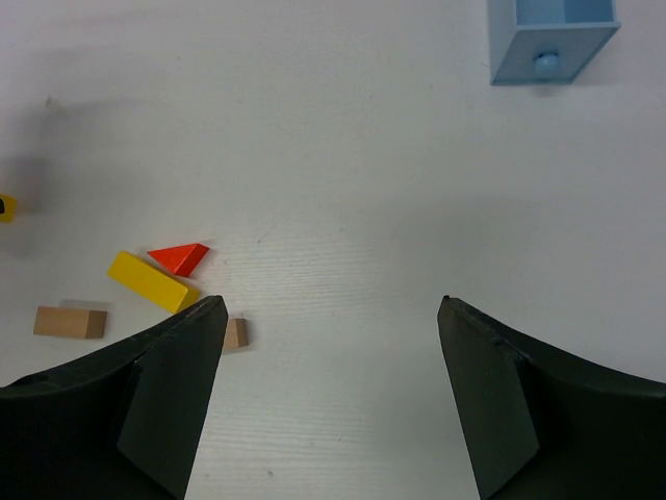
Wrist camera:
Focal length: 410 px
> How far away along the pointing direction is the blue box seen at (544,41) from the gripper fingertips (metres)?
Close to 0.246 metres.
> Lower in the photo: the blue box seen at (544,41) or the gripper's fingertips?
The gripper's fingertips are lower in the photo.
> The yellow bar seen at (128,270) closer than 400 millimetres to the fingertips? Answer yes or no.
Yes
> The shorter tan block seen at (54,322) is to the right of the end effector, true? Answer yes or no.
No
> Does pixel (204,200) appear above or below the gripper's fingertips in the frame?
In the frame, pixel (204,200) is above the gripper's fingertips.
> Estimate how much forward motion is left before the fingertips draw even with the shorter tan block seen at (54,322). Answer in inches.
Around 3.9 inches forward.
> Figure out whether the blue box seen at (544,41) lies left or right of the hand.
Looks like right.
